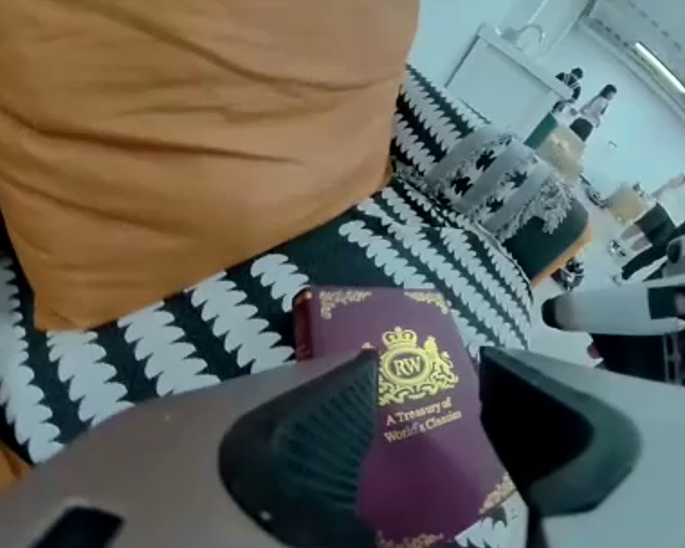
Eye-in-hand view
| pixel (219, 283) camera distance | 27.7 centimetres. |
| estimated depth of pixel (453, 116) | 40.7 centimetres. |
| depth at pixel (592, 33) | 200.8 centimetres. |
